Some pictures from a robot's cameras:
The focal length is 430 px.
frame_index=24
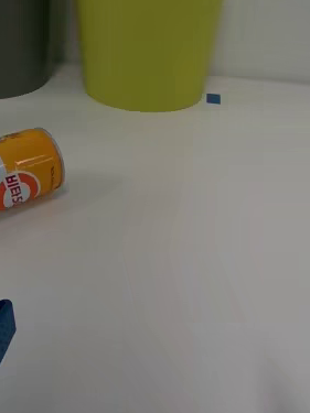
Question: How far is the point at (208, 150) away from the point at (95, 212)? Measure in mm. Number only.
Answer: 158

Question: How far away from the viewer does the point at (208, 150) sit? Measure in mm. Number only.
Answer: 445

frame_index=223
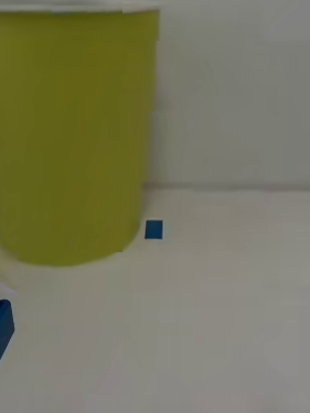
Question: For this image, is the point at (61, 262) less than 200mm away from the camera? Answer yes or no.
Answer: No.

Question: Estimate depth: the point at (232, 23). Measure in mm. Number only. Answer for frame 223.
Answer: 471

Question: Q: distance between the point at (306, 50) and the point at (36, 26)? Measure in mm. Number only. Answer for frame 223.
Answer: 328

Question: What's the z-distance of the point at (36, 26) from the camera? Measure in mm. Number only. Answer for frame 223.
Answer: 295

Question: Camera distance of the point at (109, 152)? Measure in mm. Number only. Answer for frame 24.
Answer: 426

